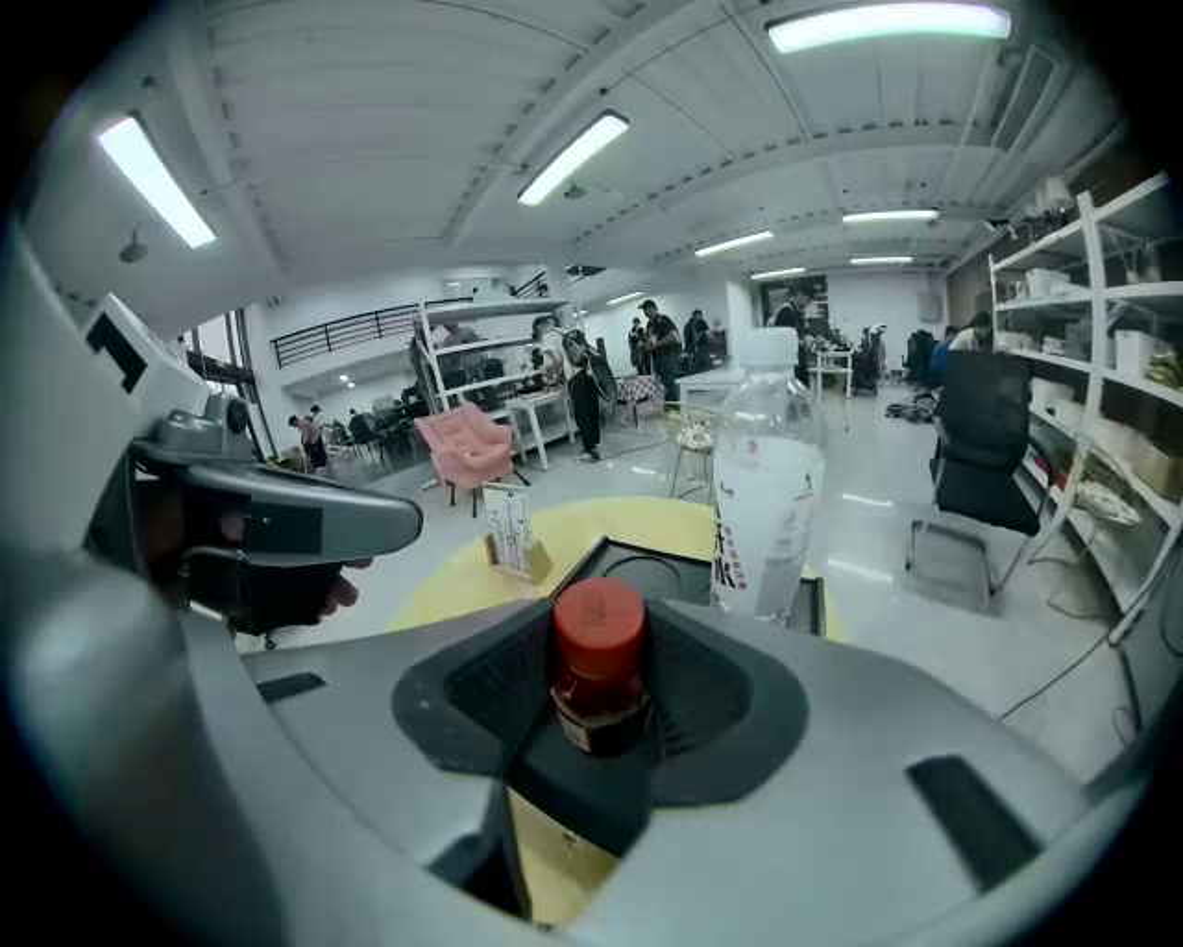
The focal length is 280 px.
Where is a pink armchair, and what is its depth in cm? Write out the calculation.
Pixel: (464, 452)
Opposite edges: (437, 471), (511, 440)
Apparent span = sqrt((511 - 437)^2 + (471 - 440)^2) = 80 px
Real span: about 72.7 cm
Depth = focal length * real span / apparent span = 280 * 72.7 / 80 = 254.4 cm
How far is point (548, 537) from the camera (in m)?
0.503
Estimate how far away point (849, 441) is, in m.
2.224
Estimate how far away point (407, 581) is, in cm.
163.0
